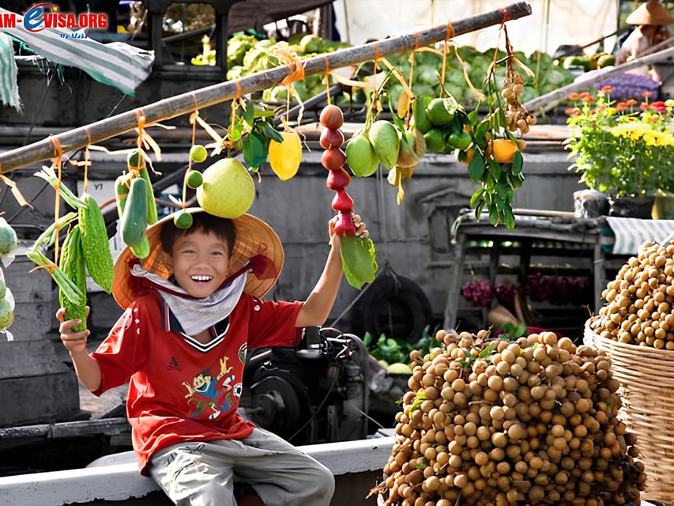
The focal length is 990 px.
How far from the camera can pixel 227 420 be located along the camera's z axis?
11.0ft

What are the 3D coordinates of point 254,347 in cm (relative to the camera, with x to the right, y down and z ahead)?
(-29, 34, 352)

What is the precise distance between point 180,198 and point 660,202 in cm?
349

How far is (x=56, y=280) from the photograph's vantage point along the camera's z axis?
2.49 metres

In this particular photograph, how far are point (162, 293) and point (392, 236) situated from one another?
17.9 feet

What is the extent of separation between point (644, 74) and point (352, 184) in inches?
219

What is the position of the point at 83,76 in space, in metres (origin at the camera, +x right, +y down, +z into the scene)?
(-1.95, -1.36, 7.59)

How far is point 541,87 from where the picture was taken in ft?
37.8

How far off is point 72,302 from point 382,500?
1.08 metres

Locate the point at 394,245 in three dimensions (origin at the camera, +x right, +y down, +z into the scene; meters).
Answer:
(0.50, -0.07, 8.61)

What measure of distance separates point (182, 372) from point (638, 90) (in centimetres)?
904

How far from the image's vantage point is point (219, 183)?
262 centimetres

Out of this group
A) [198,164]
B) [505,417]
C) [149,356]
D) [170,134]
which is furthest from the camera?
[170,134]

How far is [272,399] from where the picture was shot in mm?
5403

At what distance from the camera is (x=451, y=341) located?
3002mm

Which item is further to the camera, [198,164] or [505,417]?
[198,164]

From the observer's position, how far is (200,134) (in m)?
8.10

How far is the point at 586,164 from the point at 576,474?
4.92 meters

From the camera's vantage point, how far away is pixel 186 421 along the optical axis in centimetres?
323

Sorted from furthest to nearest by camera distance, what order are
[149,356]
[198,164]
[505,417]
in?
1. [198,164]
2. [149,356]
3. [505,417]

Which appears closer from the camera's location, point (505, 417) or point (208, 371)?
point (505, 417)

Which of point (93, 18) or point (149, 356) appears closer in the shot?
point (149, 356)

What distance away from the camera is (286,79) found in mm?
2575
